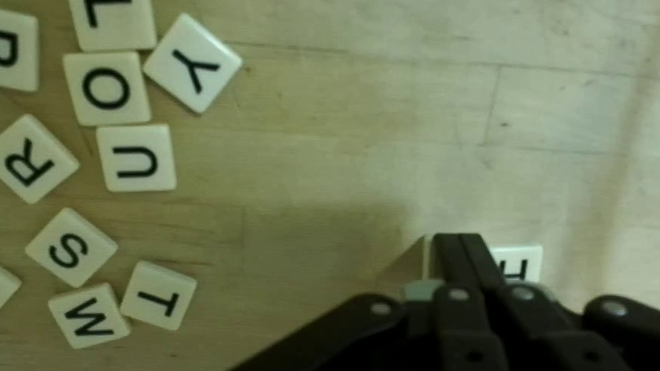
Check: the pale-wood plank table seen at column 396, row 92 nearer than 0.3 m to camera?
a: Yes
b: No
a
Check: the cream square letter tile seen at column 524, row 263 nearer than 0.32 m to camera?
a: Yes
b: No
a
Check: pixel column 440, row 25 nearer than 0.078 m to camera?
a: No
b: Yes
a
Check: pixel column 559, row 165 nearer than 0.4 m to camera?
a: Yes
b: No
a
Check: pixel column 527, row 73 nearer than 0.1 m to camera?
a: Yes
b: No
b
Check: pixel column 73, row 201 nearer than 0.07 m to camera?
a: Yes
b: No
b
